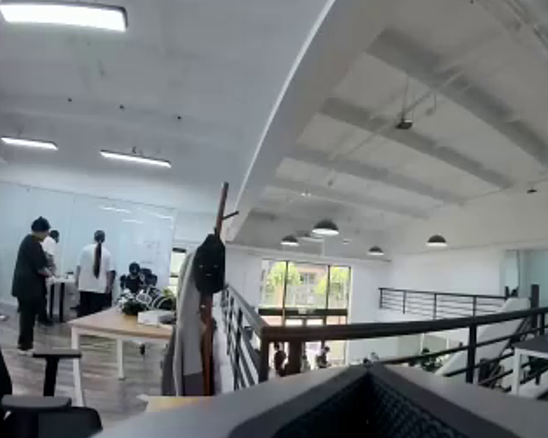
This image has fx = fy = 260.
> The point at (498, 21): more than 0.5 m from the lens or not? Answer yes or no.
yes
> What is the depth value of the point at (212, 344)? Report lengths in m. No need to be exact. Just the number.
1.3
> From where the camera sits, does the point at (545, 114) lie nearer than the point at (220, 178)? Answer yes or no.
yes
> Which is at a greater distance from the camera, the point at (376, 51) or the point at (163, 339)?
point at (376, 51)
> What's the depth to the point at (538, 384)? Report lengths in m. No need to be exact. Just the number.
1.5
